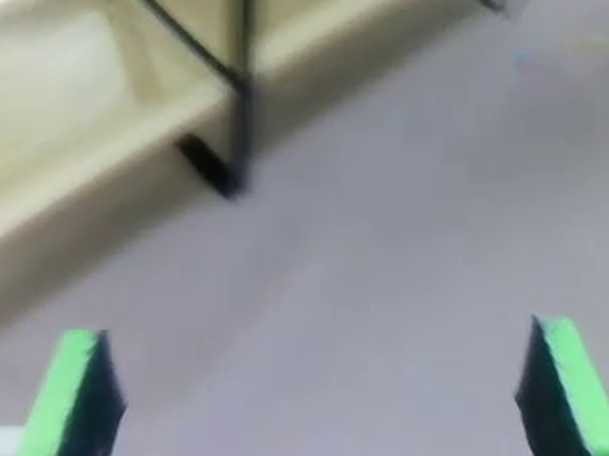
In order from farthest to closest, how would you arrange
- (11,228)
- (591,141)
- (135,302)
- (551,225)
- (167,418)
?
(591,141)
(551,225)
(135,302)
(167,418)
(11,228)

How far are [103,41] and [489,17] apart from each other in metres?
0.473

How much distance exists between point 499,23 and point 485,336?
39.0 cm

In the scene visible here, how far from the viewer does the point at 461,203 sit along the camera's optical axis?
2.283 ft

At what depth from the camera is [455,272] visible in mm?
661

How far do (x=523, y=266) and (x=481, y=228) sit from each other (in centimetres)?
5.5

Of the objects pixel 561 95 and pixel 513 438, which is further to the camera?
pixel 561 95

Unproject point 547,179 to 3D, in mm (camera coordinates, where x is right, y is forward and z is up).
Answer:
(249, 719, 46)

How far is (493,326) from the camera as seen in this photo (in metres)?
0.639

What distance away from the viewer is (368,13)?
595 mm

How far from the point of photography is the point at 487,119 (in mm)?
747

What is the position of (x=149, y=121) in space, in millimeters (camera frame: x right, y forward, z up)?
(-113, 520, 77)

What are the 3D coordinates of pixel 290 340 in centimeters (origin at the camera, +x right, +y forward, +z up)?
(-1.2, 61.8, -9.6)

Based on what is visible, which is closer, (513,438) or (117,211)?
(513,438)

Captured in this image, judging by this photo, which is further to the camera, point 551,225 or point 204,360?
point 551,225

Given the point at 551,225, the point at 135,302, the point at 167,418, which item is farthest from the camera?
the point at 551,225

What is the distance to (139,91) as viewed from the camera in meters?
0.534

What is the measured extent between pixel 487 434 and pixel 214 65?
0.379 meters

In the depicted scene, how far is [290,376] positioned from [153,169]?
9.31 inches

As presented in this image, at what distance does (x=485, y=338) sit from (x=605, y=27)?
1.486 ft

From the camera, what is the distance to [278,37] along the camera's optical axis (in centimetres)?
56.4

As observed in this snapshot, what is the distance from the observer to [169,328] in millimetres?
612

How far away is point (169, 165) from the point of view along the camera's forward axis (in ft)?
2.260
